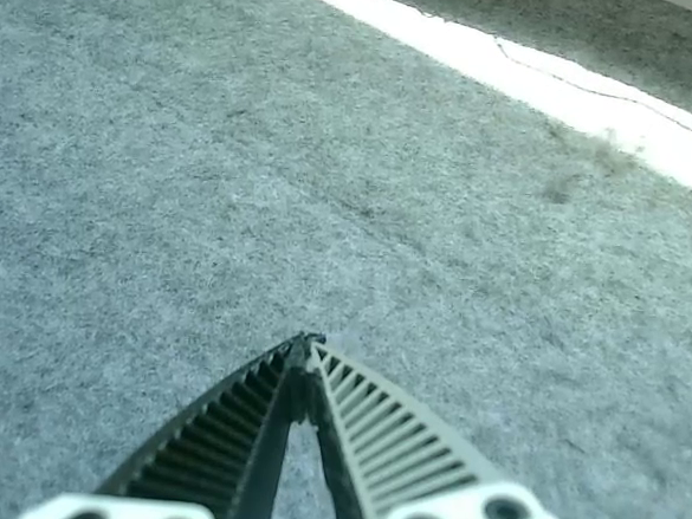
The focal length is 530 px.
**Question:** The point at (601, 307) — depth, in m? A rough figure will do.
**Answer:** 0.23 meters

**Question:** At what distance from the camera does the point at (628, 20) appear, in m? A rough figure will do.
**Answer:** 0.36 meters

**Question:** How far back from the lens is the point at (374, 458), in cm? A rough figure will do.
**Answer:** 9 centimeters

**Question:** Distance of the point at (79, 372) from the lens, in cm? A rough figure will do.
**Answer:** 19 centimeters

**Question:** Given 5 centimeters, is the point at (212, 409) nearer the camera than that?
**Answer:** No

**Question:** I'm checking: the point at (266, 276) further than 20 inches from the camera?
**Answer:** No

